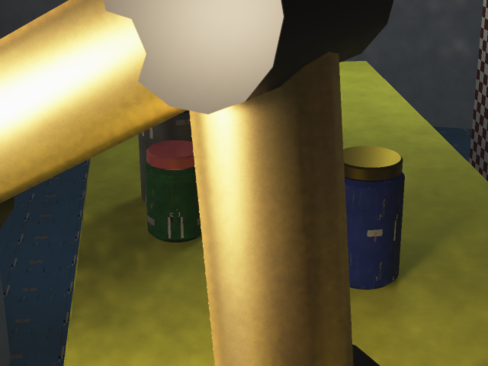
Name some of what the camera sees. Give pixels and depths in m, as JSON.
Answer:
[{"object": "jar", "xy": [373, 215], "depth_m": 0.907}]

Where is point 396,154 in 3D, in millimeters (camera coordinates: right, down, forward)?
(155, -29, 929)

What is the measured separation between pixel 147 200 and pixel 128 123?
590mm

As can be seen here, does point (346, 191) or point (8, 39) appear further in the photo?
point (346, 191)

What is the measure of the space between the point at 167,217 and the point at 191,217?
0.03 metres

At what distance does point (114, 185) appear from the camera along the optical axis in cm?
122.2

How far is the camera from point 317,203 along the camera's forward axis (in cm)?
45.9

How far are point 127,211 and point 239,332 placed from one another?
674mm

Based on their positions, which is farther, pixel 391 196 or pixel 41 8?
pixel 41 8

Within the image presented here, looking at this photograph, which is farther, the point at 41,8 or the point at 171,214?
the point at 41,8

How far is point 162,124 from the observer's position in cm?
109.6

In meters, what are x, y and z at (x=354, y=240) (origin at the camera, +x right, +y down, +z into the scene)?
(0.112, 0.058, 0.920)

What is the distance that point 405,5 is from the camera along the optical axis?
3.46 metres

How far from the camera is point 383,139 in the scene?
1.40 meters

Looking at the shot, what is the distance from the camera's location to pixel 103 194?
1.19 m

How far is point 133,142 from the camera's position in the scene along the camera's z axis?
1.39 meters

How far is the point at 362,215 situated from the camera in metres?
0.91

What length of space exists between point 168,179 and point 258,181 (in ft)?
1.89
